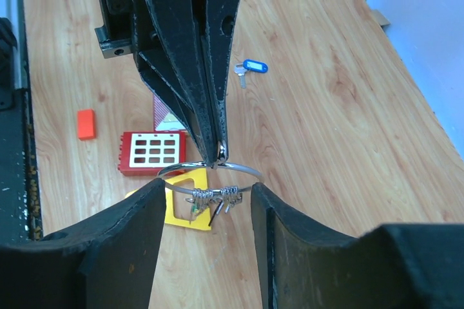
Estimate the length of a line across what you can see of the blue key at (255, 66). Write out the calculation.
Real size ≈ 4.8 cm
Edges: (243, 63), (267, 69)
Size in the image = √((267 − 243)² + (69 − 63)²) = 25 px
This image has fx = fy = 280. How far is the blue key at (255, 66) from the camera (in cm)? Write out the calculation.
Depth = focal length × real size / size in the image = 280 × 4.8 / 25 = 53.8 cm
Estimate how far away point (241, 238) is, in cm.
41.8
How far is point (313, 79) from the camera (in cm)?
52.9
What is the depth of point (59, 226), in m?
0.40
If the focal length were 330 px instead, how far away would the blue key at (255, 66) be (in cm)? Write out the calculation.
Depth = focal length × real size / size in the image = 330 × 4.8 / 25 = 63.4 cm
